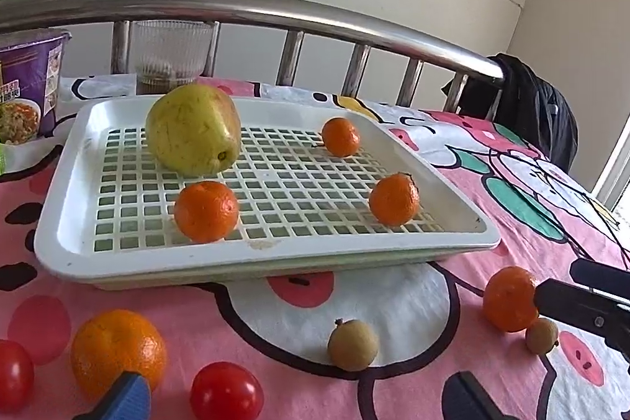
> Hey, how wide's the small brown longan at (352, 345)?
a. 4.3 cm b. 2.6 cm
b
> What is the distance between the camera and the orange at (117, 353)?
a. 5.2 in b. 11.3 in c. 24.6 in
a
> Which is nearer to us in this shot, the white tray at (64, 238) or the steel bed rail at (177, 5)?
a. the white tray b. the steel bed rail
a
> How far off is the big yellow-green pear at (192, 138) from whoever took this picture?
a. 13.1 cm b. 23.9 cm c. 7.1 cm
b
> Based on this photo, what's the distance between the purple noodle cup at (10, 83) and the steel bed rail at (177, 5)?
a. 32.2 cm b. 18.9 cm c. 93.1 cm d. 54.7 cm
a
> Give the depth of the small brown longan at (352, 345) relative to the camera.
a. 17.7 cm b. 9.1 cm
a
